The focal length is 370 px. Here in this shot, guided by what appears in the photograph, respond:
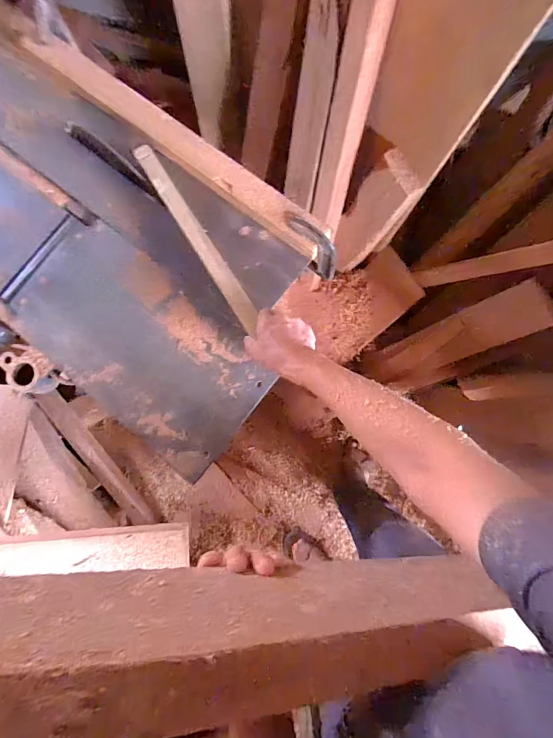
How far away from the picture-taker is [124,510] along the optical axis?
3.909ft

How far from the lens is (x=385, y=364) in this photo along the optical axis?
3.629 ft

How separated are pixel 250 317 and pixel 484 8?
0.59 meters

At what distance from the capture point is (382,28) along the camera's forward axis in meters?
0.64

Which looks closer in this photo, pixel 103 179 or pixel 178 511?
pixel 103 179

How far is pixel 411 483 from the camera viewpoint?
1.111ft

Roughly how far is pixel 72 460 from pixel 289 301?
2.632 feet

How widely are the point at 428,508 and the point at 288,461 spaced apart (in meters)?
0.99

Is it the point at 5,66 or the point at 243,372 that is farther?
the point at 5,66

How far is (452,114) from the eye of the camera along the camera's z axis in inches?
26.61

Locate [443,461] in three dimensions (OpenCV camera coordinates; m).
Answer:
(0.145, 0.081, 0.319)

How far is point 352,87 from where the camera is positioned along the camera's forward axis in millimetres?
686

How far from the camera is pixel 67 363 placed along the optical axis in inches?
26.90

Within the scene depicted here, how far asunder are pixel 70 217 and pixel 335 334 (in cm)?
73.5

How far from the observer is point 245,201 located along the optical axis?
0.65 metres

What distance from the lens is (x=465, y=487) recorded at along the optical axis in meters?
0.30

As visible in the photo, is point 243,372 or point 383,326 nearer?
point 243,372

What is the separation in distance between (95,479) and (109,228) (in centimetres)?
79.2

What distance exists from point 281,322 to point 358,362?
2.034ft

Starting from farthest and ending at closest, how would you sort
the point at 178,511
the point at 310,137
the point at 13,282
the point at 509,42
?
the point at 178,511 → the point at 310,137 → the point at 13,282 → the point at 509,42

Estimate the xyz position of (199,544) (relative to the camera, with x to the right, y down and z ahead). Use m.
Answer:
(-0.251, 0.569, 1.190)

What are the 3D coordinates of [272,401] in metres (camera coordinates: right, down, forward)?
(-0.016, 0.117, 1.316)

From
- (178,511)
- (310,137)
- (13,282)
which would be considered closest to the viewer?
(13,282)
